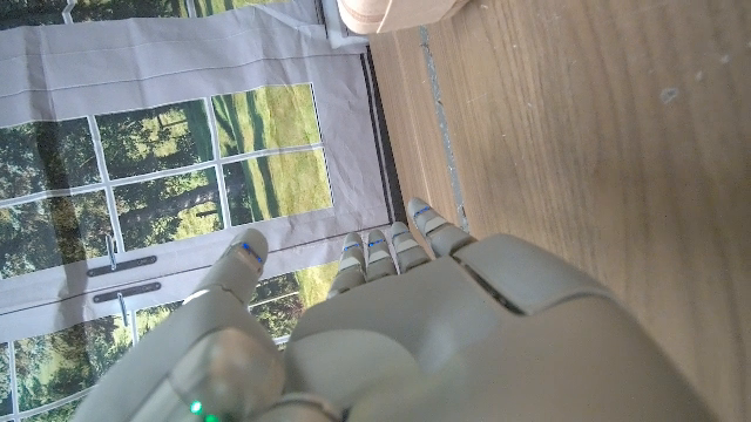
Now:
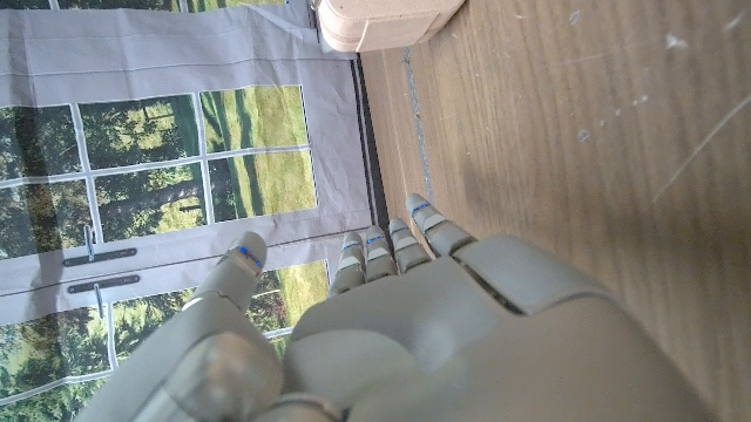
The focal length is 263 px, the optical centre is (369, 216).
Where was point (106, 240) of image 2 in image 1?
[127, 249]
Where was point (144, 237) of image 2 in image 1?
[164, 244]
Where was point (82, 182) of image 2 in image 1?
[102, 192]
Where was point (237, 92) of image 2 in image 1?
[248, 93]
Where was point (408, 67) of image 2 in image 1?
[427, 51]
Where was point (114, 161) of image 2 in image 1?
[131, 170]
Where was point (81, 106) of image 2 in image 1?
[98, 117]
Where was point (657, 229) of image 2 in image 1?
out of view
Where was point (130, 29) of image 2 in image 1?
[142, 38]
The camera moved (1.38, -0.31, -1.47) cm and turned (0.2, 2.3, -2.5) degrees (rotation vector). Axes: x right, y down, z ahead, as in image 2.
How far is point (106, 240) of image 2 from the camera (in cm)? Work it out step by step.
In image 1: (127, 249)
Lens distortion: small
With the camera's turn undone = (127, 249) rotated by (-0.2, -2.3, 2.5) degrees = (105, 240)
Shift in x = 105 - 106 = -1 px, too small to triangulate
Estimated depth: about 47.6 cm
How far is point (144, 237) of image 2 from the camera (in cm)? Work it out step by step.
In image 1: (164, 244)
Lens distortion: small
With the camera's turn undone = (164, 244) rotated by (-0.2, -2.3, 2.5) degrees = (145, 236)
Shift in x = 145 - 144 = 1 px, too small to triangulate
Estimated depth: about 48.0 cm
